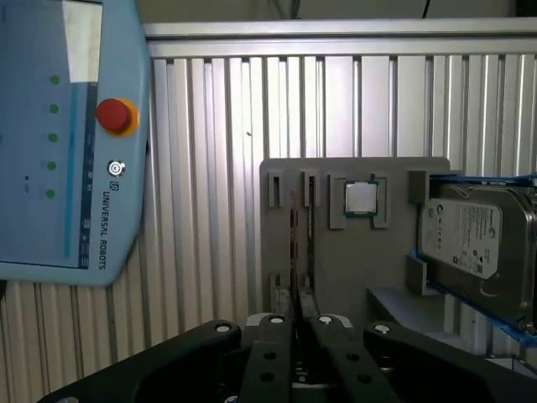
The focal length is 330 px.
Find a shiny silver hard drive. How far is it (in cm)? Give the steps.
Pixel: (478, 249)
Endpoints: (477, 185), (477, 306)
Size in the image = 306 − 185 = 121 px
Actual size ≈ 9.8 cm
Distance = focal length × actual size / size in the image = 330 × 9.8 / 121 = 26.7 cm
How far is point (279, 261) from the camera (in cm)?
36.2
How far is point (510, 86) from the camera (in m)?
0.36
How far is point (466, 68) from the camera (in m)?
0.36
